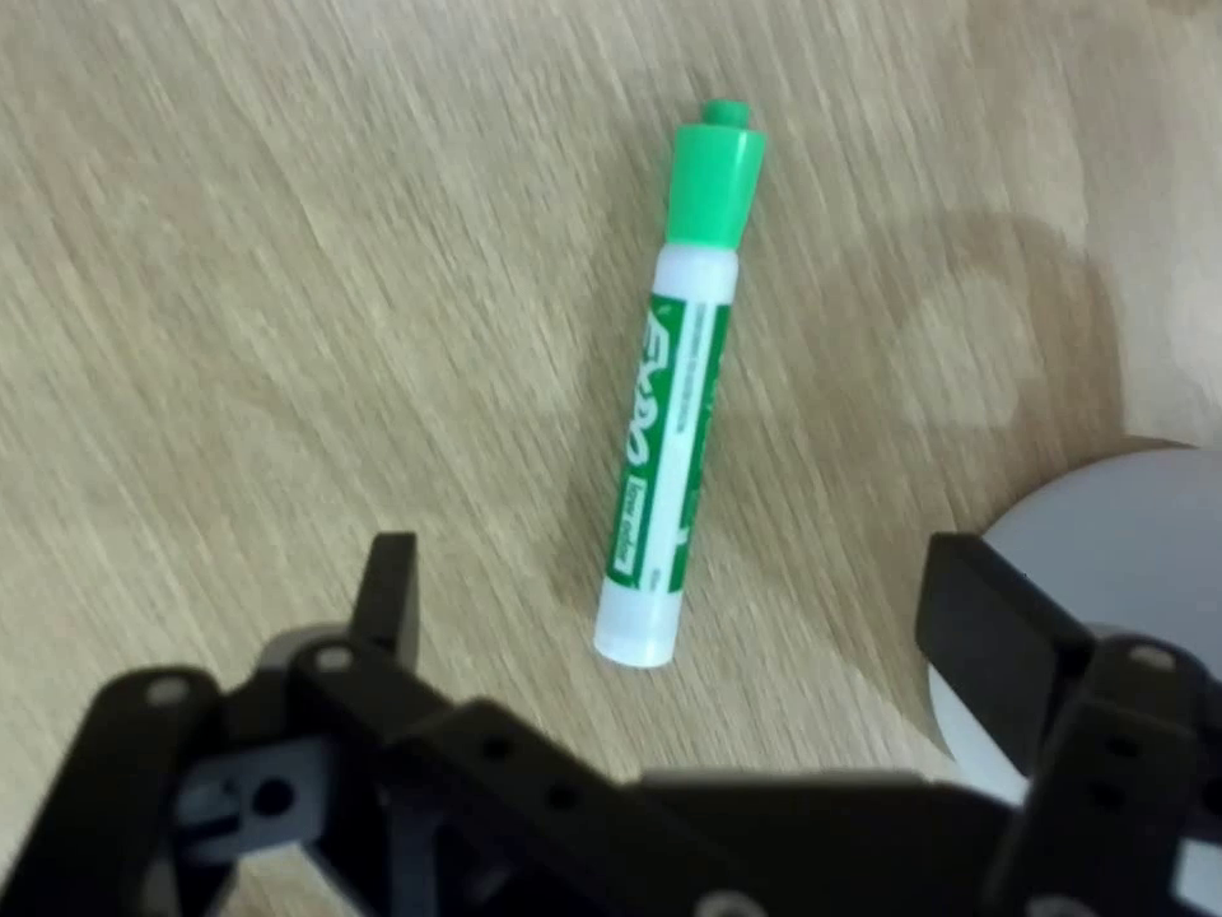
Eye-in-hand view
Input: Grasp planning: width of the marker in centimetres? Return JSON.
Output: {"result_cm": 1.6}
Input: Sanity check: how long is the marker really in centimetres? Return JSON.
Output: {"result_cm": 11.9}
